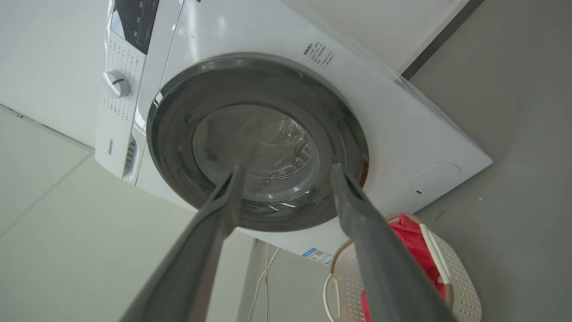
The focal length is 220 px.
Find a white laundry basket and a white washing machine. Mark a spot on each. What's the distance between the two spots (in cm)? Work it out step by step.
White laundry basket: pixel (461, 298), depth ≈ 35.6 cm
White washing machine: pixel (239, 88), depth ≈ 38.3 cm
Difference in the image plane ≈ 52.1 cm
Depth difference = 38.3 - 35.6 = 2.7 cm
Distance = √(difference in the image plane² + depth difference²) = √(52.1² + 2.7²) = 52.2 cm
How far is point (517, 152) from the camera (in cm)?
47.4
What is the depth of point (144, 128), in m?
0.50
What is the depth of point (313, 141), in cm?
47.5
